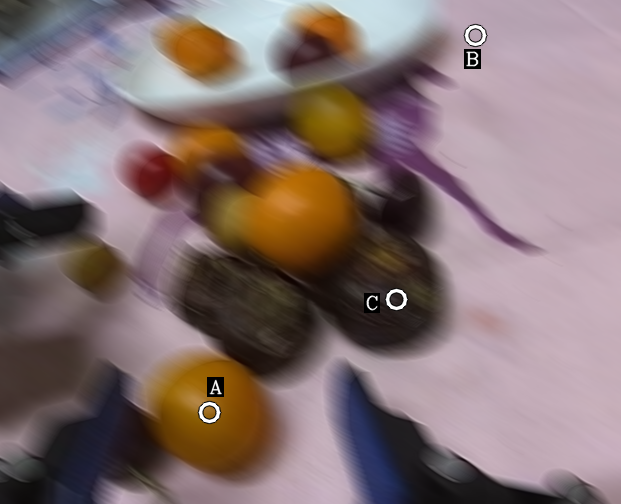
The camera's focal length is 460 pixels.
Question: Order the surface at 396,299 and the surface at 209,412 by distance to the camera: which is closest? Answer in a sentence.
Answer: In the depth comparison of the surface at 396,299 and the surface at 209,412, the closer one is the surface at 209,412.

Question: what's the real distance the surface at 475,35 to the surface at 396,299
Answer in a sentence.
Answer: Going straight from the surface at 475,35 to the surface at 396,299 covers 26.0 cm.

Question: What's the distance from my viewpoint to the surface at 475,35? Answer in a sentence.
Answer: By my estimate, the surface at 475,35 is 30.4 cm from the camera.

